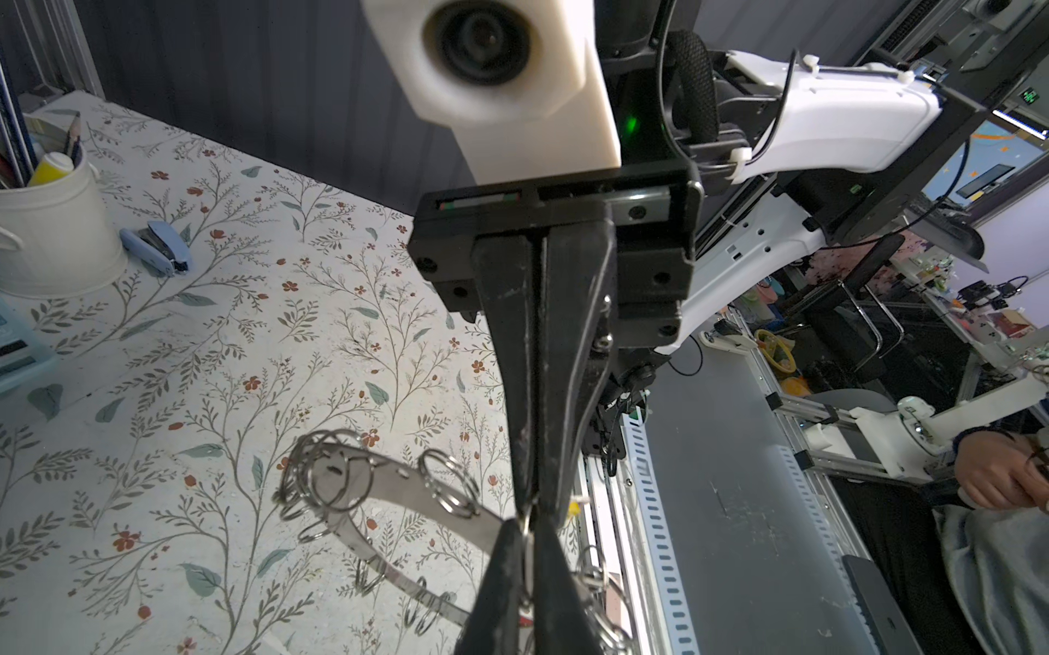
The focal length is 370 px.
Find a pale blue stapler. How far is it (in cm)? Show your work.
Location: (161, 250)
Opposite edges: (145, 263), (171, 226)
Span in the image = √((171 - 145)² + (263 - 226)²) = 45 px
Actual span ≈ 4.5 cm
Depth = focal length · actual span / span in the image = 370 · 4.5 / 45 = 37.0 cm
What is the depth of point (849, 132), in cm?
25.8
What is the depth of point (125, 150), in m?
0.459
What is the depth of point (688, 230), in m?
0.127
